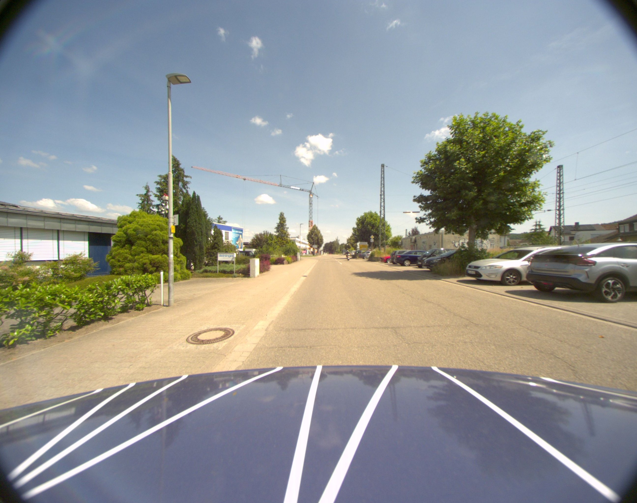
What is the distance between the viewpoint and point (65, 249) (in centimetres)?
1119

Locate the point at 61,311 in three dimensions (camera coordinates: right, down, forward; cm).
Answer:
(-474, 106, 411)

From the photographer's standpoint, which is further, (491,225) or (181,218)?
(181,218)

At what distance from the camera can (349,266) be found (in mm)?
22741

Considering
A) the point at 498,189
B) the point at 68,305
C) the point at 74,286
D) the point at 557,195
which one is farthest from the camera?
the point at 557,195

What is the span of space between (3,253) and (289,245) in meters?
29.5

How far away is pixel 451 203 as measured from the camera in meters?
12.0

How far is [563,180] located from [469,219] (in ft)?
94.6

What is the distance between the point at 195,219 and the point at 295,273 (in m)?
7.53

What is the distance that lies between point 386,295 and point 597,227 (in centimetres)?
8598

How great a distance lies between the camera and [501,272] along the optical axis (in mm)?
8432

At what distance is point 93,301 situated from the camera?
15.2ft

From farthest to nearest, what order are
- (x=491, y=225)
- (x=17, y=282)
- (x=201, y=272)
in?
1. (x=201, y=272)
2. (x=491, y=225)
3. (x=17, y=282)

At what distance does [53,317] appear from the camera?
392cm

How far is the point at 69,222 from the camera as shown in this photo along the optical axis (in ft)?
36.4

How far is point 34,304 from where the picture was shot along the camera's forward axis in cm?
374

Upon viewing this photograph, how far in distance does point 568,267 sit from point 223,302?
401 inches

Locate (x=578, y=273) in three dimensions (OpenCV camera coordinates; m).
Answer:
(6.80, 0.51, 5.87)

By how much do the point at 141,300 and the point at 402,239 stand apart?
3768cm

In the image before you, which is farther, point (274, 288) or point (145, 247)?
point (145, 247)

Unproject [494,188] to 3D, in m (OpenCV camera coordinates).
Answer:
(8.41, -3.18, 10.79)

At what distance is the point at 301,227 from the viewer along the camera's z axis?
39.9 m

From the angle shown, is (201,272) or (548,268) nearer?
(548,268)
